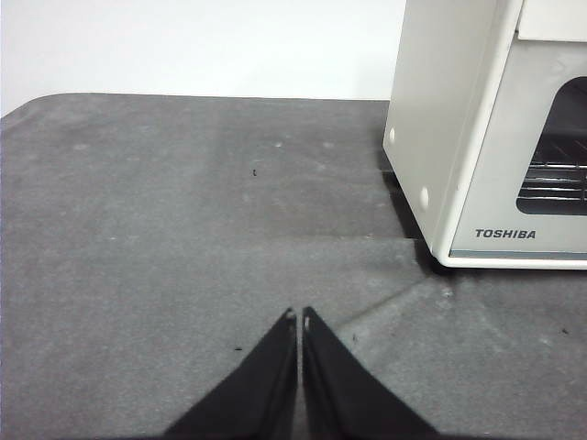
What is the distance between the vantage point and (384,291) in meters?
0.307

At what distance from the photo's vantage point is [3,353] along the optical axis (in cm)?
25.0

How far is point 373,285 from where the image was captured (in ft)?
1.021

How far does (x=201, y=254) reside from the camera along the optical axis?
1.104ft

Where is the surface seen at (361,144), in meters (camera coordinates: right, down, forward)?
(0.080, -0.099, 0.541)

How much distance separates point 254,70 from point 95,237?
0.415 metres

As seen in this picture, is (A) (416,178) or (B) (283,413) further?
(A) (416,178)

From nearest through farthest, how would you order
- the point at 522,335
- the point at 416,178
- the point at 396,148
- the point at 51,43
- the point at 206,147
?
the point at 522,335 < the point at 416,178 < the point at 396,148 < the point at 206,147 < the point at 51,43

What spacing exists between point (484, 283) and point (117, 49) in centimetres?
61.2

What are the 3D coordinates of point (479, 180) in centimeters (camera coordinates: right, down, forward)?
(11.0, -2.5, 25.7)

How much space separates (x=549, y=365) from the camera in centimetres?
25.7

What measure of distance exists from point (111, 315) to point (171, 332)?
0.145 ft

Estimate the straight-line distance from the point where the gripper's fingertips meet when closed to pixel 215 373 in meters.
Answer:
0.143

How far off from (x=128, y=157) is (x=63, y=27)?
0.293 m

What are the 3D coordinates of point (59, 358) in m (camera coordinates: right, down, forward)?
(-0.143, 0.082, 0.248)

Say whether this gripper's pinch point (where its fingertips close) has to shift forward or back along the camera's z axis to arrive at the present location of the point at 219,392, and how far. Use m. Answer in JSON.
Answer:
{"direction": "back", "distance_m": 0.046}

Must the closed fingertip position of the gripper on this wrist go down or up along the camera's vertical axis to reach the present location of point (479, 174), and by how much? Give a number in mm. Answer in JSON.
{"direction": "up", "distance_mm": 58}

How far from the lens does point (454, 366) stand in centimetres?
25.3

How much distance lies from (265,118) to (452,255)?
1.299 ft

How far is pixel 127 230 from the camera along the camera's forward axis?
361 millimetres

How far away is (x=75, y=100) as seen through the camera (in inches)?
25.51

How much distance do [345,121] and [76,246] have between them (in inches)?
15.85

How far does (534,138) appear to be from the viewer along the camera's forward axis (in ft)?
0.793

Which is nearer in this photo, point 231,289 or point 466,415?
point 466,415

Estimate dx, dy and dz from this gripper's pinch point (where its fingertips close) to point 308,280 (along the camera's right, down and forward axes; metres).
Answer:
(0.005, 0.016, 0.191)

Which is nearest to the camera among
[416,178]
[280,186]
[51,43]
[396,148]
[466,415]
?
[466,415]

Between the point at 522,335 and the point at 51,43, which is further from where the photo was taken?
the point at 51,43
